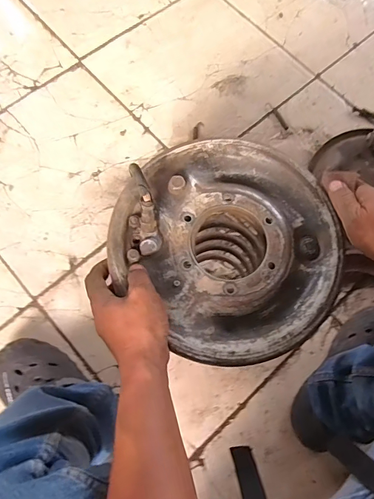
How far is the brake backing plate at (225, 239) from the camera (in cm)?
44.7
